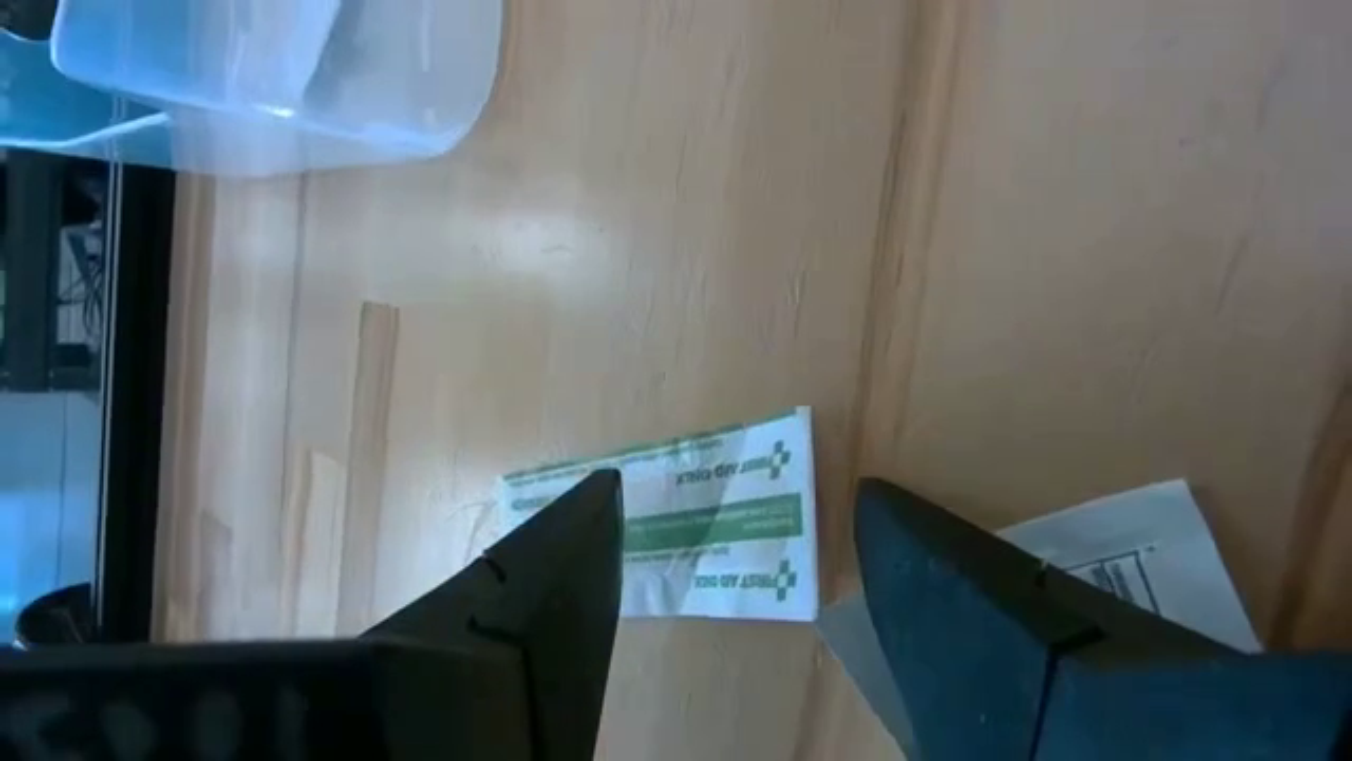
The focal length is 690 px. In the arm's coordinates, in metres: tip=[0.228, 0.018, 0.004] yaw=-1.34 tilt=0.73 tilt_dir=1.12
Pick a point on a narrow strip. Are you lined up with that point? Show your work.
Narrow strip: pixel (677, 525)
Spot straight below the gripper: (792, 500)
Offset right in the image ≈ -0.025 m
Offset up in the image ≈ -0.006 m
Image right, in the arm's axes = (cos(yaw), sin(yaw)) = (cos(-1.34), sin(-1.34)) = (0.229, -0.973)
Image up, in the arm's axes = (-sin(yaw), cos(yaw)) = (0.973, 0.229)
Move = offset right × image right + offset up × image up = -0.025 × (0.229, -0.973) + (-0.006) × (0.973, 0.229) = (-0.012, 0.023) m
Goal = tip + move = (0.228, 0.018) + (-0.012, 0.023) = (0.216, 0.041) m
Length of the move = √((-0.012)² + 0.023²) = 0.026 m
Lined up (within 0.02 m)? 0.026 ≥ 0.02, so no
